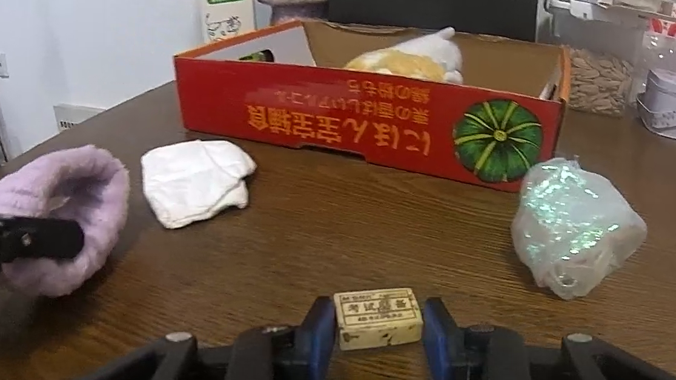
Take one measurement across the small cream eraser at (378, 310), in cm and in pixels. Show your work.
Physical span ≈ 2.1 cm
Endpoints: (376, 289), (382, 347)
Span in the image = sqrt((382 - 376)^2 + (347 - 289)^2) = 58 px
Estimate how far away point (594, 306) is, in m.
0.204
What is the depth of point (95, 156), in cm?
20.5
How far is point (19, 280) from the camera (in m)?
0.155
